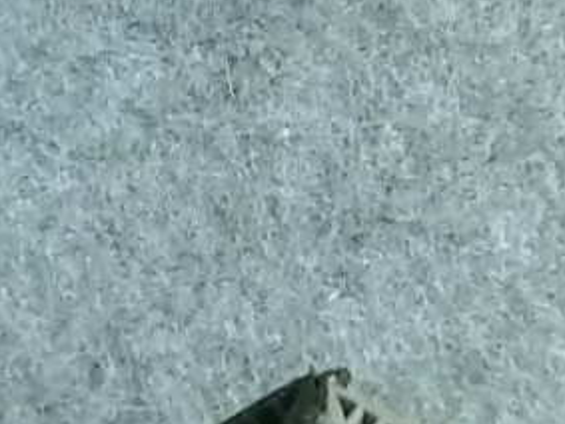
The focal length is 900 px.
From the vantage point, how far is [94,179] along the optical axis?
0.176m

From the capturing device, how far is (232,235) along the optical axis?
0.564 feet

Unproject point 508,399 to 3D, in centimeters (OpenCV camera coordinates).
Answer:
(4.2, 3.5, 16.4)

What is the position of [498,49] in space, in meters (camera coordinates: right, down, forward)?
(0.040, -0.031, 0.169)

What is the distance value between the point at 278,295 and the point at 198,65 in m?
0.046

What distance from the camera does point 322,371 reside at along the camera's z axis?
6.60 inches

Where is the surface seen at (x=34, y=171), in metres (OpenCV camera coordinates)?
(-0.047, -0.008, 0.177)

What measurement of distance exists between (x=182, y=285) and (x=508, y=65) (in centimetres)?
7.4

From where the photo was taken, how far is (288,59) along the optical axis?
173 mm

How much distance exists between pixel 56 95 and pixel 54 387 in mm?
55

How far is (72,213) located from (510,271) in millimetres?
84

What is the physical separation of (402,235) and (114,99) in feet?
0.198

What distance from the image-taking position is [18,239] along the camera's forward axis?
0.176m

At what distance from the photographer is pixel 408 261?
0.551 ft

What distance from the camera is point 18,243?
0.176m

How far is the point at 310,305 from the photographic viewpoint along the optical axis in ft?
0.555

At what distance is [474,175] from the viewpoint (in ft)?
0.550
